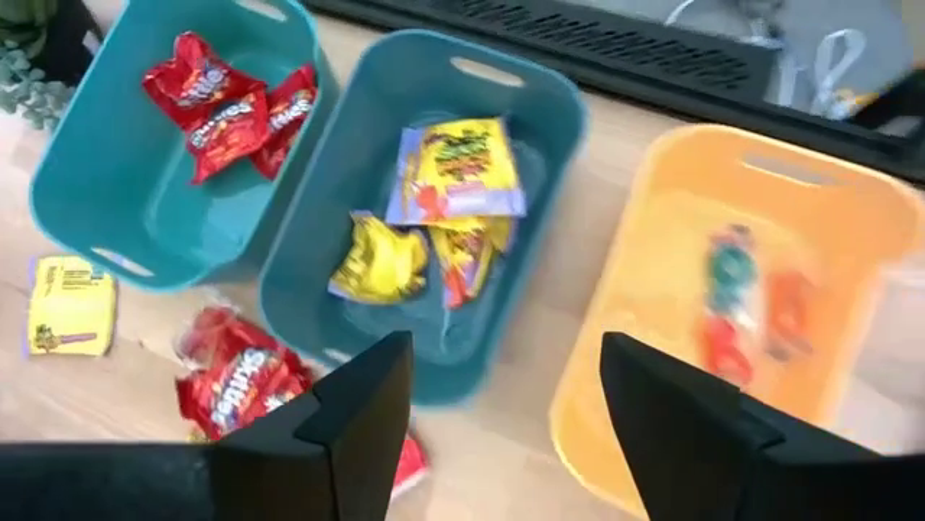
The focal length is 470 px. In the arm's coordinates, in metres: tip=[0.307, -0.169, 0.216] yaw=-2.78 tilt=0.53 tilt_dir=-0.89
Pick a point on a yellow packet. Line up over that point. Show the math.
Yellow packet: at (377, 277)
Where the gripper would land: (537, 336)
Gap right in the image ≈ -0.104 m
Gap up in the image ≈ 0.039 m
Image right, in the arm's axes = (cos(yaw), sin(yaw)) = (cos(-2.78), sin(-2.78)) = (-0.935, -0.354)
Image up, in the arm's axes = (-sin(yaw), cos(yaw)) = (0.354, -0.935)
Move = gap right * image right + gap up * image up = -0.104 * (-0.935, -0.354) + 0.039 * (0.354, -0.935) = (0.111, 0.000) m
New position = tip + move = (0.307, -0.169) + (0.111, 0.000) = (0.418, -0.169) m
Distance to move = sqrt(0.111^2 + 0.000^2) = 0.111 m
Lined up already (within 0.02 m)? 0.111 >= 0.02, so no
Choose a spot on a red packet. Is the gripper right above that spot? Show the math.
Red packet: at (291, 100)
Where the gripper would land: (537, 336)
Gap right in the image ≈ -0.181 m
Gap up in the image ≈ 0.177 m
Image right, in the arm's axes = (cos(yaw), sin(yaw)) = (cos(-2.78), sin(-2.78)) = (-0.935, -0.354)
Image up, in the arm's axes = (-sin(yaw), cos(yaw)) = (0.354, -0.935)
Move = gap right * image right + gap up * image up = -0.181 * (-0.935, -0.354) + 0.177 * (0.354, -0.935) = (0.232, -0.101) m
New position = tip + move = (0.307, -0.169) + (0.232, -0.101) = (0.539, -0.270) m
Distance to move = sqrt(0.232^2 + (-0.101)^2) = 0.253 m
Lined up (within 0.02 m)? 0.253 >= 0.02, so no
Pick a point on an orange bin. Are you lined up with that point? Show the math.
Orange bin: at (830, 214)
Where the gripper would land: (537, 336)
Gap right in the image ≈ 0.170 m
Gap up in the image ≈ 0.070 m
Image right, in the arm's axes = (cos(yaw), sin(yaw)) = (cos(-2.78), sin(-2.78)) = (-0.935, -0.354)
Image up, in the arm's axes = (-sin(yaw), cos(yaw)) = (0.354, -0.935)
Move = gap right * image right + gap up * image up = 0.170 * (-0.935, -0.354) + 0.070 * (0.354, -0.935) = (-0.134, -0.126) m
New position = tip + move = (0.307, -0.169) + (-0.134, -0.126) = (0.173, -0.295) m
Distance to move = sqrt((-0.134)^2 + (-0.126)^2) = 0.184 m
Lined up (within 0.02 m)? 0.184 >= 0.02, so no
